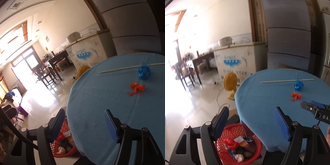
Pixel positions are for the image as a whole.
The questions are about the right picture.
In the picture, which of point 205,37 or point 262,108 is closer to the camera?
point 262,108

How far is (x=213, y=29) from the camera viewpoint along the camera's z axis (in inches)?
83.57

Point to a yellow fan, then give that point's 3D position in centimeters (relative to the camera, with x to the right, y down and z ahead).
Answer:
(231, 84), at (-28.8, 2.7, 135.7)

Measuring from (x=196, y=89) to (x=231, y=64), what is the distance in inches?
51.94

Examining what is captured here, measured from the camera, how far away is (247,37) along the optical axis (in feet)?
5.55

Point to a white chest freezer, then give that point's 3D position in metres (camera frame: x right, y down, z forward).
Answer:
(237, 59), at (-0.192, -0.422, 1.404)

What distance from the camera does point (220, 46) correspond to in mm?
1481

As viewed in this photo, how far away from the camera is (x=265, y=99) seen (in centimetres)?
46.7

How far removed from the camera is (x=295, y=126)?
2.41 inches

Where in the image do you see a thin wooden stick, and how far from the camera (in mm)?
(287, 80), 628 mm

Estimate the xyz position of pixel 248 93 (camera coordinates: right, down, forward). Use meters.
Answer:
(0.008, 0.078, 0.534)

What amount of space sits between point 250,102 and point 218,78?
213.0cm

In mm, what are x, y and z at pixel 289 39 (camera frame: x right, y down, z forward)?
(489, -515, 726)

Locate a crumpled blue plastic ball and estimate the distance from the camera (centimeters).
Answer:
(298,86), 47.3 centimeters

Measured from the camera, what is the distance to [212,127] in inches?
2.68

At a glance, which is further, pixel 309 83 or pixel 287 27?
pixel 287 27

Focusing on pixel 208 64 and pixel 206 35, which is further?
pixel 208 64

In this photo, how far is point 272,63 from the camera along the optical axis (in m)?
1.04

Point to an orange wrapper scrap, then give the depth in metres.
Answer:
[296, 96], 0.431 metres

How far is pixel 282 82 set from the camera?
611 millimetres

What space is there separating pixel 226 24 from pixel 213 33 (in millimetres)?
705

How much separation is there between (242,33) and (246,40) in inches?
9.78

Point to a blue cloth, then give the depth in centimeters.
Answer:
[264,96], 49.0 centimeters
